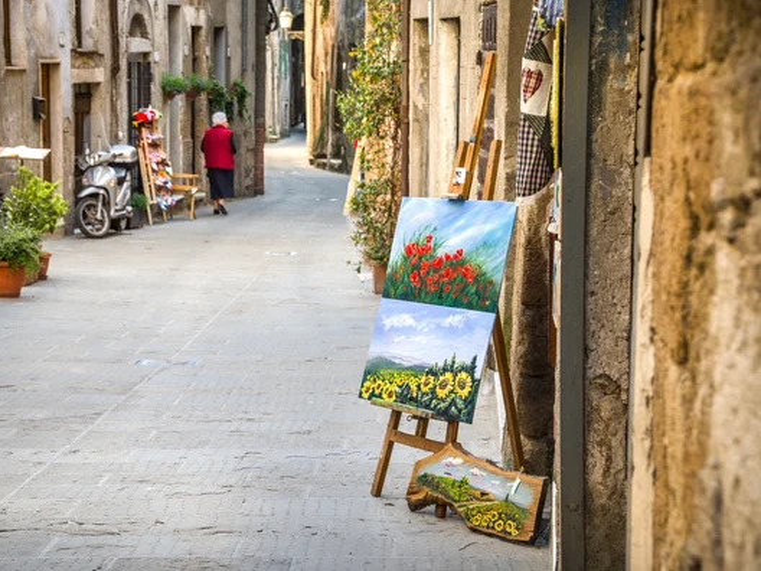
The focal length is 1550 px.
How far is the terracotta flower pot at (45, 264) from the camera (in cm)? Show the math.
Opposite edges: (46, 251), (41, 280)
Real size: about 28.8 cm
Apparent size = sqrt((46 - 41)^2 + (280 - 251)^2) = 29 px
Distance from the camera = focal length * real size / apparent size = 1550 * 28.8 / 29 = 1539.3 cm
